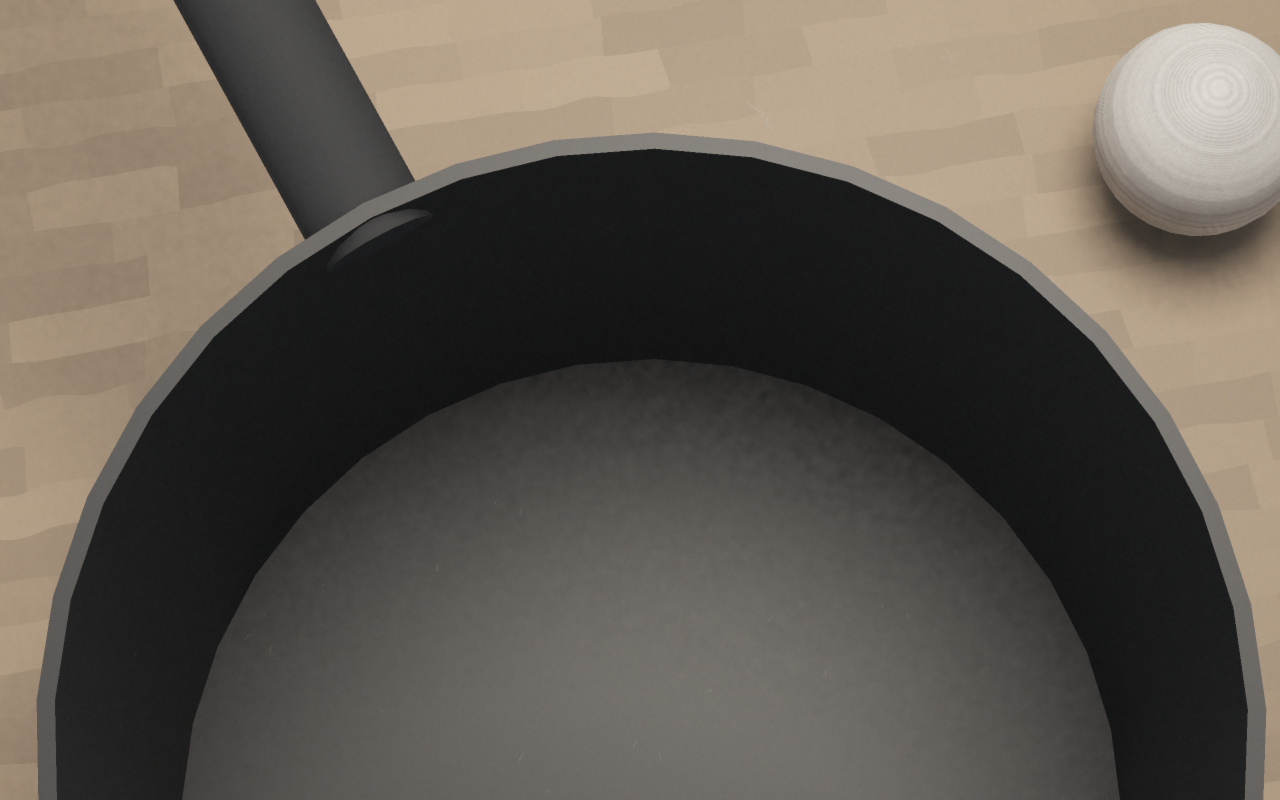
The estimated depth of the ball at pixel x=1192, y=129 from the camera is 56.9 cm.
In this image, the depth of the surface at x=624, y=246 is roughly 53.2 cm.
The surface at x=1013, y=609 appears at a camera distance of 57.9 cm.
Straight-line distance, the ball at pixel x=1192, y=129 to the surface at x=1278, y=656: 10.9 cm.
